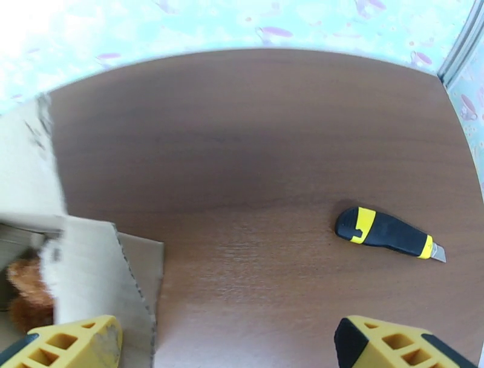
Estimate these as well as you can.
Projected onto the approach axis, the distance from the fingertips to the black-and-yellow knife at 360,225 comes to 149 millimetres.
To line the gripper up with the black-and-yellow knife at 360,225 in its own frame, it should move 132 millimetres right and 49 millimetres down.
